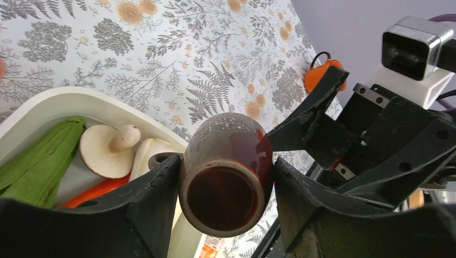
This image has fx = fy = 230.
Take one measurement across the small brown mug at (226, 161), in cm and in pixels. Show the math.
Physical size ≈ 7.4 cm
Endpoints: (226, 113), (226, 237)
Apparent size = 237 − 113 = 124 px
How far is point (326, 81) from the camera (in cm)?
23.9
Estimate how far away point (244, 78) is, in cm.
54.7
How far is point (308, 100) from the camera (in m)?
0.24
